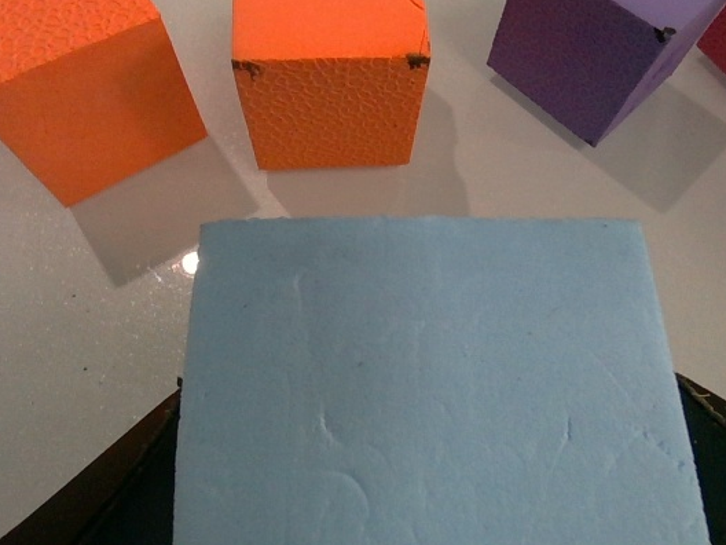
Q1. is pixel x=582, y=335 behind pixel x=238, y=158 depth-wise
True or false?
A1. False

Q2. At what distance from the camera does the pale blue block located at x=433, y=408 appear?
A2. 6.6 centimetres

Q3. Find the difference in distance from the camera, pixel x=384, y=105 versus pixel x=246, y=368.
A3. 10.9 centimetres

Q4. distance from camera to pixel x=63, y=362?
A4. 18.2 centimetres

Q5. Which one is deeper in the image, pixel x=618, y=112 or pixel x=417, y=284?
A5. Pixel x=618, y=112

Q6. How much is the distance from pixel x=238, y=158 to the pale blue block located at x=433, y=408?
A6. 16.9 centimetres

